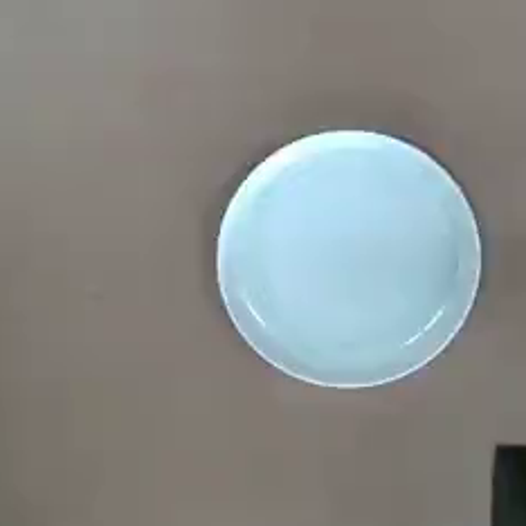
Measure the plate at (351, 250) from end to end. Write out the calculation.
Real size ≈ 18.3 cm
Edge pixels: (219, 259), (479, 259)
Size in the image = 479 - 219 = 260 px
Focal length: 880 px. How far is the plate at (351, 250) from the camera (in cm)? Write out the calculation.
Depth = focal length · real size / size in the image = 880 · 18.3 / 260 = 61.9 cm
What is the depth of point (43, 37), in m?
0.61
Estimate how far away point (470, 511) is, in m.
0.66
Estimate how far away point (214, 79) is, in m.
0.61
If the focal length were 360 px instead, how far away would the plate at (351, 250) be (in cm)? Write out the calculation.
Depth = focal length · real size / size in the image = 360 · 18.3 / 260 = 25.3 cm
